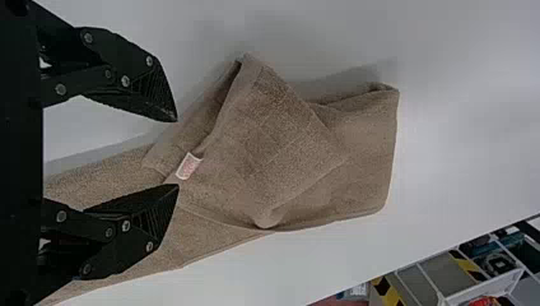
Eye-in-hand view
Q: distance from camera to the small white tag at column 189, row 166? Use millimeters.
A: 256 millimeters.
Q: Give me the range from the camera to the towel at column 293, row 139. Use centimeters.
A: 24.5 centimeters.
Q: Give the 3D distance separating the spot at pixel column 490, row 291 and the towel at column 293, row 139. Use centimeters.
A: 208.5 centimeters.
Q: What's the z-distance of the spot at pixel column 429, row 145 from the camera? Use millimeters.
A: 373 millimeters.
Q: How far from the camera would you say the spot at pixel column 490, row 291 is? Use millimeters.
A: 1649 millimeters.
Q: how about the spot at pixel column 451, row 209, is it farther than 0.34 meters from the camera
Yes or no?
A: Yes.
